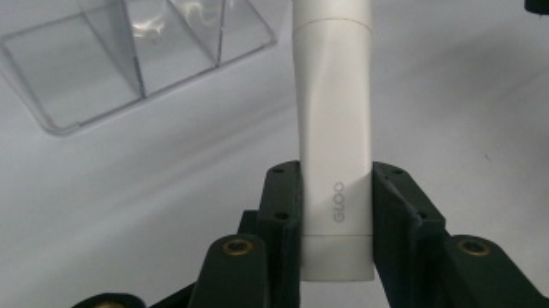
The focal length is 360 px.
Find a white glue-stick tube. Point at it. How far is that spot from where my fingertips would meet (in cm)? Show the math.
Where the fingertips would meet: at (341, 196), depth ≈ 11.2 cm
White glue-stick tube: at (335, 140), depth ≈ 8.8 cm
Forward = object depth − fingertip depth = 8.8 − 11.2 = -2.4 cm
Right of the fingertips ≈ -0.4 cm
Down from the fingertips ≈ -1.4 cm
Distance = √(forward² + right² + down²) = √((-2.4)² + (-0.4)² + (-1.4)²) = 2.8 cm
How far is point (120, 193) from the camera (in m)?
0.158
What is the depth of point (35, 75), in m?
0.163
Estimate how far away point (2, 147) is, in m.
0.150
